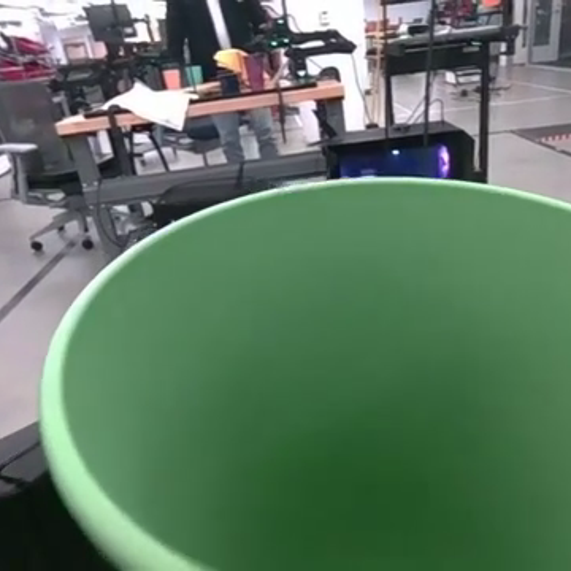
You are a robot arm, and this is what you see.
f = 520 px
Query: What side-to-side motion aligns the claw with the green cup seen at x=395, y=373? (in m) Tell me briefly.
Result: 0.005m to the right.
